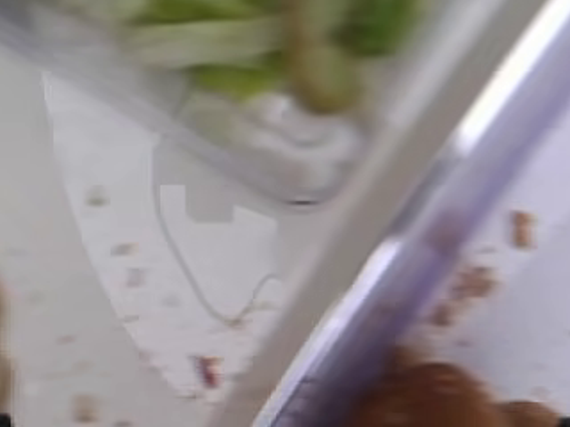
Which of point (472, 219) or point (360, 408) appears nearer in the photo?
point (360, 408)

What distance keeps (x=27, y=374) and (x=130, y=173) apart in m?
0.066

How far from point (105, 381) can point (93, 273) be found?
32 millimetres

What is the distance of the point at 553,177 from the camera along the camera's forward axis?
0.230 meters

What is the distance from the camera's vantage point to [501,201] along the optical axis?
232mm

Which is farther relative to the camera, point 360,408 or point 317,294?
point 317,294

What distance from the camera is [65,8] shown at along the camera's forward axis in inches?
8.50

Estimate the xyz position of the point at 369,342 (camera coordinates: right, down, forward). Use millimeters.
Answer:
(24, 36, 241)

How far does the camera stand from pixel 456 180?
0.756 feet

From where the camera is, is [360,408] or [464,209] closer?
[360,408]

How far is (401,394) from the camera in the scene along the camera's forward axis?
0.198 meters

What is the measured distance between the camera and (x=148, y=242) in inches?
9.36

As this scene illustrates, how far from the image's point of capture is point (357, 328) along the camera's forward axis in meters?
0.240

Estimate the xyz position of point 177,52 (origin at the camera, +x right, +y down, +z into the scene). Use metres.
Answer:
(-0.026, -0.038, 0.209)

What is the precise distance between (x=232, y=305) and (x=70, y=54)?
0.261ft

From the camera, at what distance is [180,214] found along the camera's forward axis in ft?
0.773

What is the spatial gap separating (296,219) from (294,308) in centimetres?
2.5

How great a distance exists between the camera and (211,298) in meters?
0.240

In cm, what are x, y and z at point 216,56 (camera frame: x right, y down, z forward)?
(-1.6, -3.8, 20.9)

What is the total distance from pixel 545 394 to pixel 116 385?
0.121 meters

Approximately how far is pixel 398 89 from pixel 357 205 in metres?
0.032
